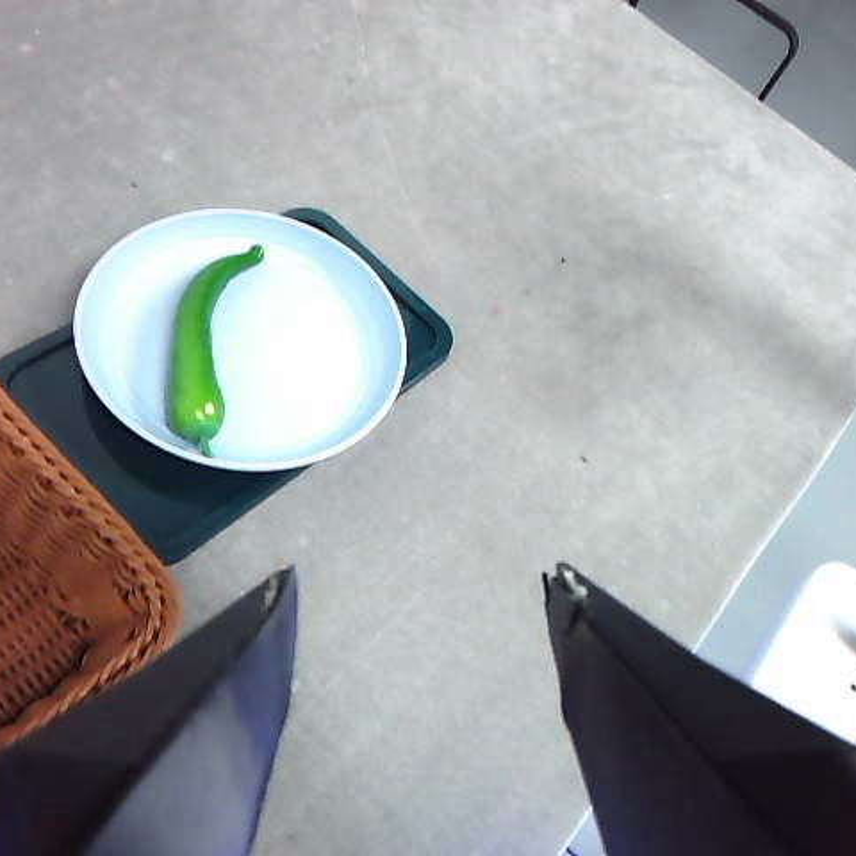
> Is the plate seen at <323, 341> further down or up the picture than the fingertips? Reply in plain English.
The plate seen at <323, 341> is further up in the picture.
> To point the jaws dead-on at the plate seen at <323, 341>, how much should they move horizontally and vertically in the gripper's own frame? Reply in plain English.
To line the gripper up with the plate seen at <323, 341> in its own frame, it should move 6.9 cm left and 6.4 cm down.
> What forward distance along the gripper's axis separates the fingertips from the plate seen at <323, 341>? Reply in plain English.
Depth-wise, along the approach, the plate seen at <323, 341> lies in front of the fingers by 41.9 cm.
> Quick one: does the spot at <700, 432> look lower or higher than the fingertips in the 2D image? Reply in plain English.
In the 2D image, the spot at <700, 432> appears higher than the fingertips.
